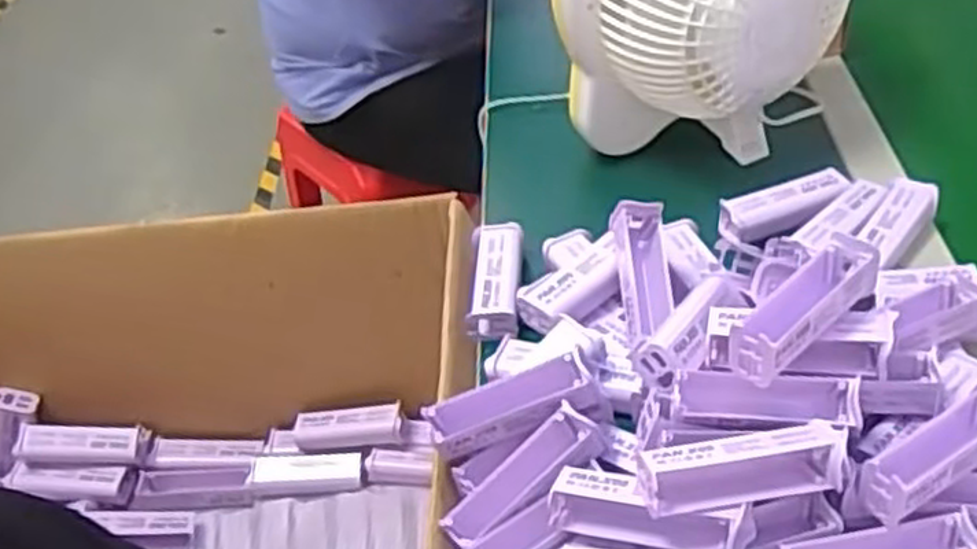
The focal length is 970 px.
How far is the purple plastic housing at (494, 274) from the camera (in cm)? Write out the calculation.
Endpoints: (500, 223), (490, 340)
Physical span ≈ 8.5 cm
Span in the image = √((500 - 490)² + (340 - 223)²) = 117 px
Distance = focal length × physical span / span in the image = 970 × 8.5 / 117 = 70.5 cm
